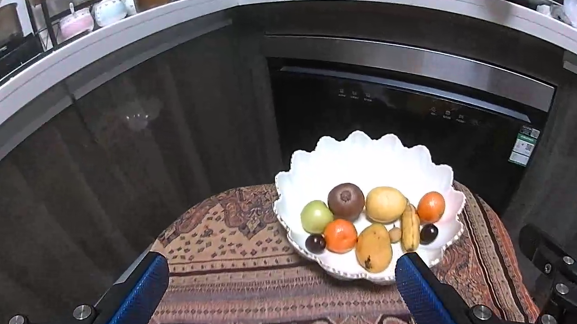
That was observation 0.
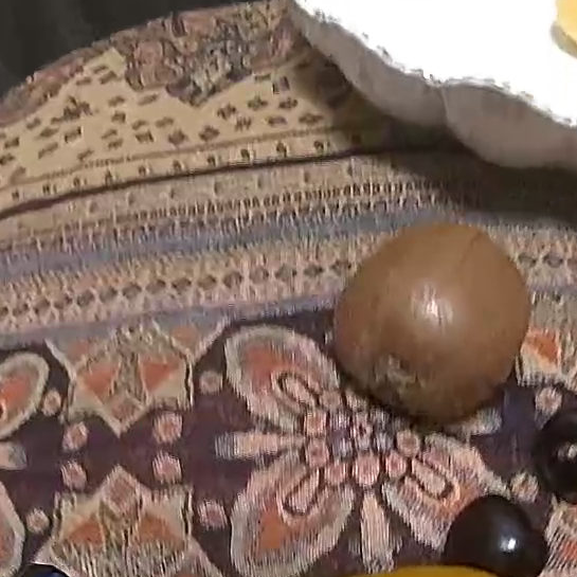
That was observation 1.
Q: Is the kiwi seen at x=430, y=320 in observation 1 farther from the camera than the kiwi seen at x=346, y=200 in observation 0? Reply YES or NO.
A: NO
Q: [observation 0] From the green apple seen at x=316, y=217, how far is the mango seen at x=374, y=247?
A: around 9.3 cm
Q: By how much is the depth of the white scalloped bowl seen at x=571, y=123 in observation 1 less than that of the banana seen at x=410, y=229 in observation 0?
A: 16.1 cm
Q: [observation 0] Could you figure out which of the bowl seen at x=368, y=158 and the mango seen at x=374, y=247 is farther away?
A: the bowl
